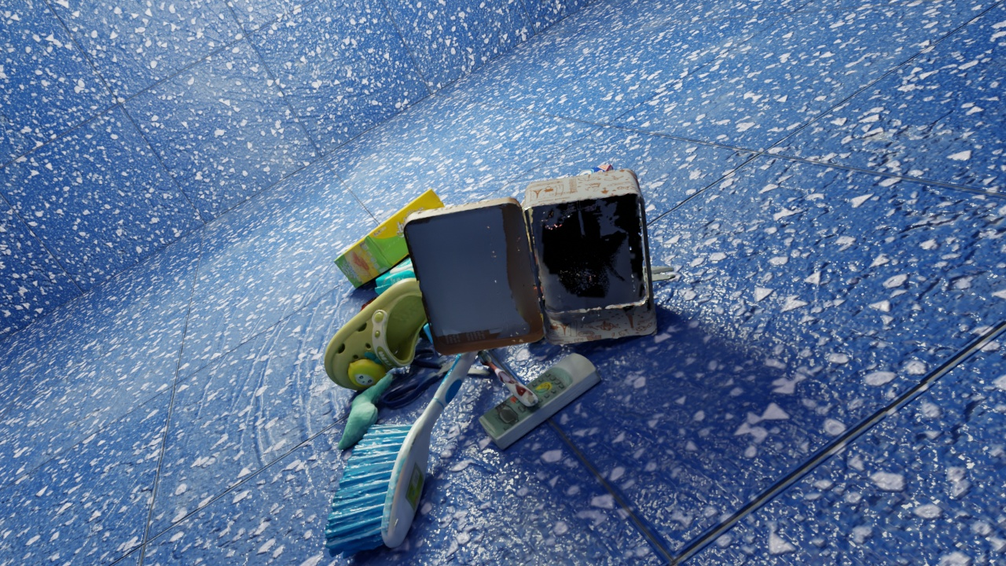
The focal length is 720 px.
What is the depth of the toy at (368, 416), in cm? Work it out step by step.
Edge pixels: (392, 374), (339, 449)
Real size across the view ≈ 11.6 cm
Size in the image = √((392 − 339)² + (449 − 374)²) = 92 px
Distance = focal length × real size / size in the image = 720 × 11.6 / 92 = 90.8 cm
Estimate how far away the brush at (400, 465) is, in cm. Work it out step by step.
Edge pixels: (465, 352), (389, 546)
Real size across the view ≈ 23.0 cm
Size in the image = √((465 − 389)² + (546 − 352)²) = 208 px
Distance = focal length × real size / size in the image = 720 × 23.0 / 208 = 79.6 cm
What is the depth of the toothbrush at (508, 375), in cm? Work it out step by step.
Edge pixels: (479, 352), (535, 406)
Real size across the view ≈ 8.8 cm
Size in the image = √((535 − 479)² + (406 − 352)²) = 78 px
Distance = focal length × real size / size in the image = 720 × 8.8 / 78 = 81.2 cm
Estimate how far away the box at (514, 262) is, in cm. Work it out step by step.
Edge pixels: (418, 281), (648, 249)
Real size across the view ≈ 26.1 cm
Size in the image = √((648 − 418)² + (281 − 249)²) = 232 px
Distance = focal length × real size / size in the image = 720 × 26.1 / 232 = 81.0 cm
